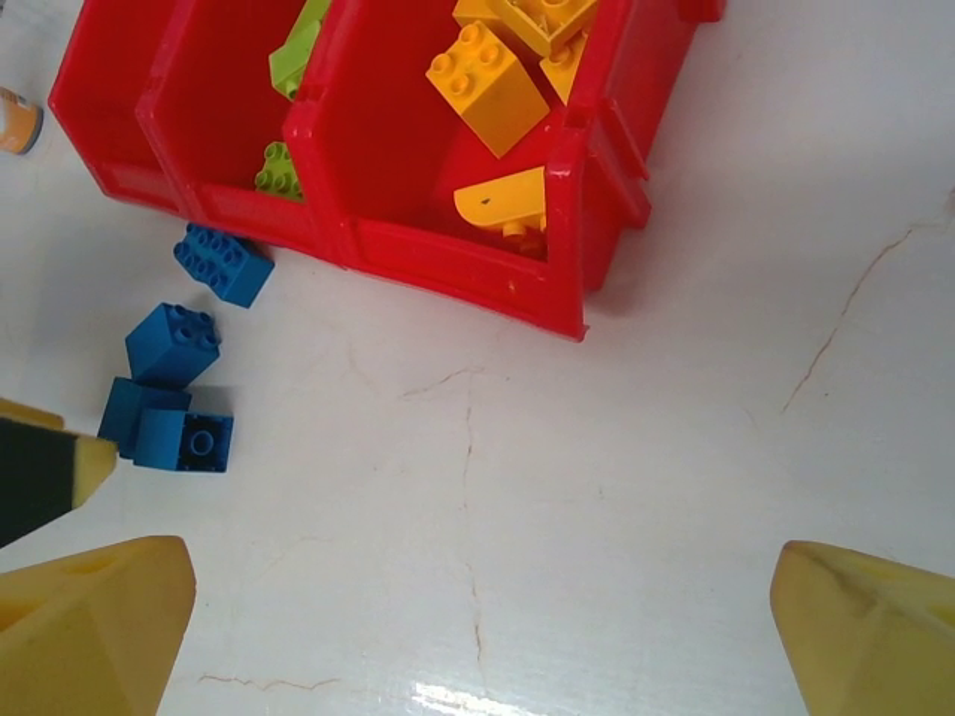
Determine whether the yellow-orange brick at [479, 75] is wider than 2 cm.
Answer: Yes
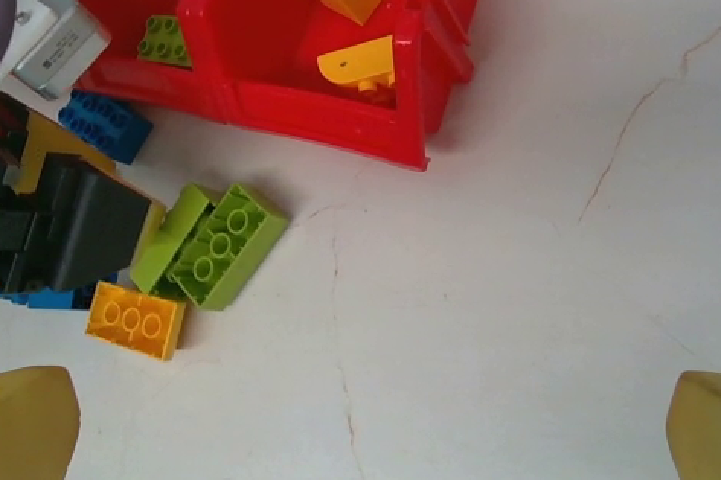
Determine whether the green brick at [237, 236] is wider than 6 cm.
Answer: No
